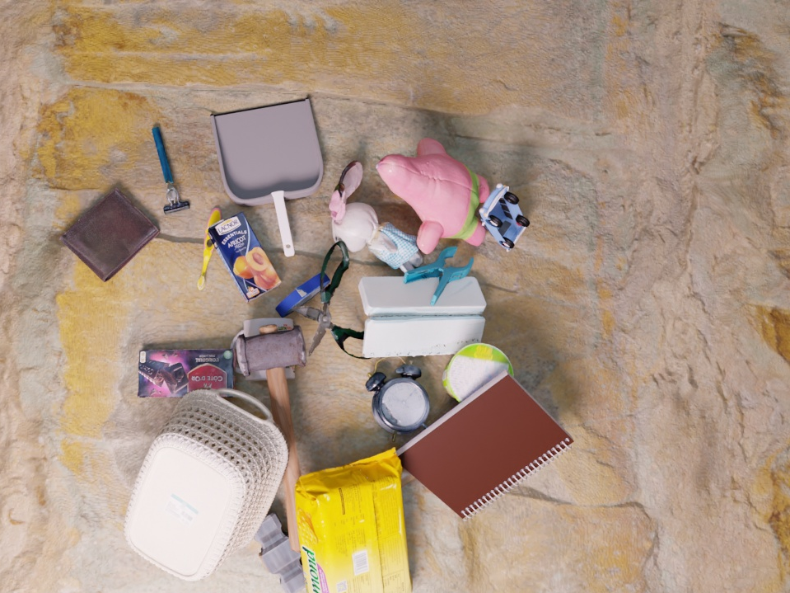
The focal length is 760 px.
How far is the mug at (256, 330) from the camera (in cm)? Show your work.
Edges: (265, 317), (265, 380)
Physical span parallel to the image plane ≈ 9.6 cm
Span in pixels = 380 - 317 = 63 px
Depth = focal length · physical span / span in pixels = 760 · 9.6 / 63 = 115.8 cm
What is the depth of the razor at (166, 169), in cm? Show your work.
Edges: (158, 124), (171, 212)
Physical span parallel to the image plane ≈ 14.1 cm
Span in pixels = √((171 - 158)² + (212 - 124)²) = 89 px
Depth = focal length · physical span / span in pixels = 760 · 14.1 / 89 = 120.4 cm
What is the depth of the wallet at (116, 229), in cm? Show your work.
Edges: (82, 261), (136, 206)
Physical span parallel to the image plane ≈ 12.1 cm
Span in pixels = √((136 - 82)² + (261 - 206)²) = 77 px
Depth = focal length · physical span / span in pixels = 760 · 12.1 / 77 = 119.4 cm
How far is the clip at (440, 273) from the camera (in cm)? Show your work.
Edges: (403, 282), (473, 260)
Physical span parallel to the image plane ≈ 11.3 cm
Span in pixels = √((473 - 403)² + (282 - 260)²) = 73 px
Depth = focal length · physical span / span in pixels = 760 · 11.3 / 73 = 117.6 cm
